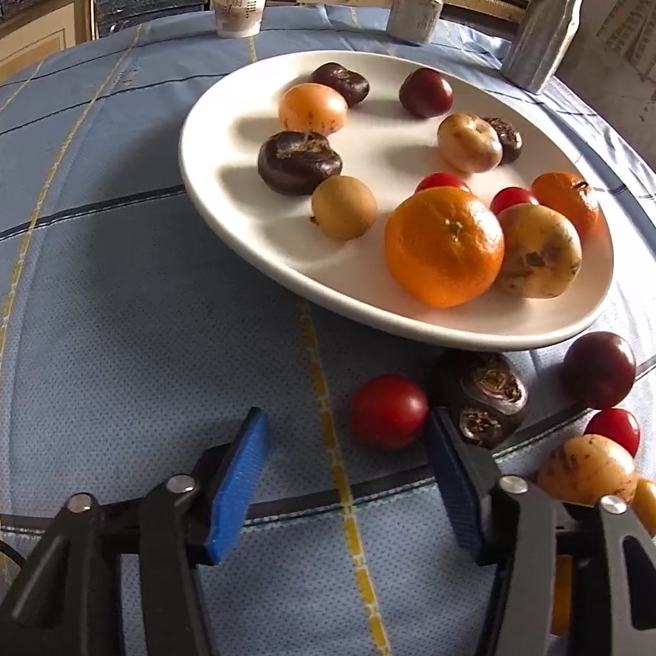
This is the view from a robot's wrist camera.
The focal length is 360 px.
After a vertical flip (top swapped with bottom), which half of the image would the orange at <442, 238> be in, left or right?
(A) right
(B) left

A

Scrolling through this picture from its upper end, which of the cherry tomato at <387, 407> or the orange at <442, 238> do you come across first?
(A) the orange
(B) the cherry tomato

A

